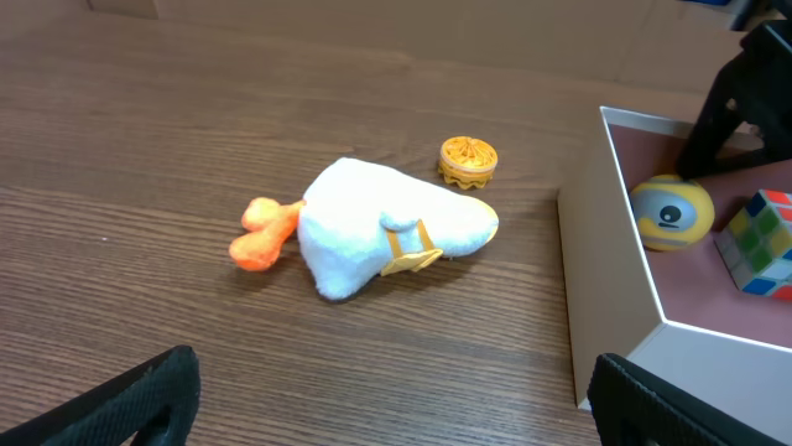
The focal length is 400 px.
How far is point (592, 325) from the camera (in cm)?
22.7
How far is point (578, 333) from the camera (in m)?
0.246
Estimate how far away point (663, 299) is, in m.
0.288
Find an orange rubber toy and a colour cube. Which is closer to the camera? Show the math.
Orange rubber toy: pixel (270, 218), depth ≈ 25.4 cm
Colour cube: pixel (755, 240), depth ≈ 29.1 cm
Compare the depths: 25.4 < 29.1
Closer to the camera: orange rubber toy
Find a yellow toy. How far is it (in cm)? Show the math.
Pixel: (670, 200)
Opposite edges: (661, 174), (684, 245)
Size in the image = sqrt((684 - 661)^2 + (245 - 174)^2) = 75 px
Real size ≈ 5.5 cm
Depth = focal length * real size / size in the image = 400 * 5.5 / 75 = 29.3 cm
